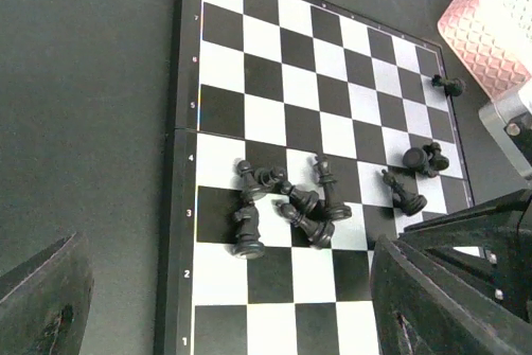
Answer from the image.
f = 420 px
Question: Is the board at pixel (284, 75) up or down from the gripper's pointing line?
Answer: down

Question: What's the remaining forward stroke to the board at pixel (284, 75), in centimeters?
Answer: approximately 21.0 centimeters

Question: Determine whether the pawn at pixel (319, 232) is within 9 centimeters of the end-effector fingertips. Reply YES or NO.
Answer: NO

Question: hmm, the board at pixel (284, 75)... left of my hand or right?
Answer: right

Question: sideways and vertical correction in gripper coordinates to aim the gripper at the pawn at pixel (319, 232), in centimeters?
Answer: right 5.1 centimeters / down 9.7 centimeters

